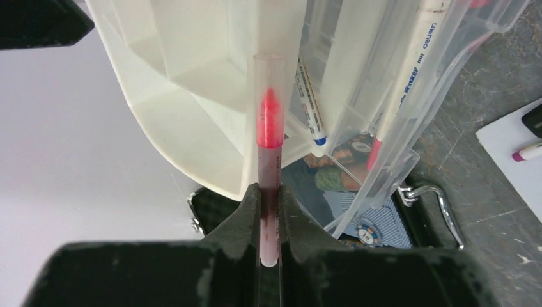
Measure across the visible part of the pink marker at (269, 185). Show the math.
Physical span ~ 9.8 cm
Opposite edges: (269, 55), (269, 267)
Apparent span = 267 - 55 = 212 px
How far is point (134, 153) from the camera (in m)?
0.508
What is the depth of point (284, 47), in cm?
12.9
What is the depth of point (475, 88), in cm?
26.0
